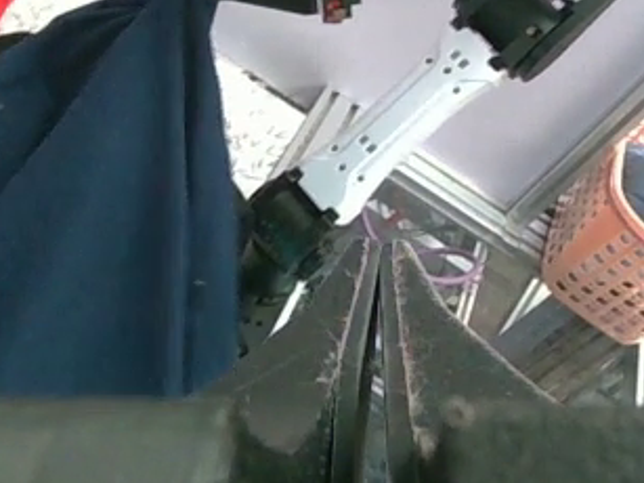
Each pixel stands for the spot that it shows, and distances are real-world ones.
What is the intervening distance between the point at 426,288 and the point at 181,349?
35.3 cm

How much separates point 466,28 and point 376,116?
0.336 feet

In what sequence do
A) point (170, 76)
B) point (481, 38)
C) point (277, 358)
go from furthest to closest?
point (481, 38) → point (170, 76) → point (277, 358)

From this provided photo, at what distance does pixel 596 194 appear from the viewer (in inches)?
36.11

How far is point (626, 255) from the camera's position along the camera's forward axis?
2.877 feet

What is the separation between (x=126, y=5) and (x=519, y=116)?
593 millimetres

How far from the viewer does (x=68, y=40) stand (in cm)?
49.1

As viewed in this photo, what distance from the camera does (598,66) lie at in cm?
88.2

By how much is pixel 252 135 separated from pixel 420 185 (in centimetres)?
21.9

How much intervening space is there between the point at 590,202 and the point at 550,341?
181 mm

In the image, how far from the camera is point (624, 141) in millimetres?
913

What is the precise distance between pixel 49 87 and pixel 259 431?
0.484m

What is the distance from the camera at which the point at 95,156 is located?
0.458 metres

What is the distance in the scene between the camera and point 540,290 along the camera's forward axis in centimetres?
101.4

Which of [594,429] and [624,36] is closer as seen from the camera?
[594,429]

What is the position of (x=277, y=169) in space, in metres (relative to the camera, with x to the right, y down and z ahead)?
(-0.048, -0.083, 0.910)

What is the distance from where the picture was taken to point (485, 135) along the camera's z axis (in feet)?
3.255

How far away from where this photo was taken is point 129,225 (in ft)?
1.524

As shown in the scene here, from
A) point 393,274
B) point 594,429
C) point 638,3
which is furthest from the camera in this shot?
point 638,3

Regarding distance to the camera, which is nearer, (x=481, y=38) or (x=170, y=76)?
(x=170, y=76)

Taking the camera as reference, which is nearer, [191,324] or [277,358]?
[277,358]

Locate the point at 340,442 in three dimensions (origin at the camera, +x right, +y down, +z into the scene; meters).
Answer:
(0.002, 0.017, 0.074)

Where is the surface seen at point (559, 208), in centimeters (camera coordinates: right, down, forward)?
(30.1, -4.3, 102.3)
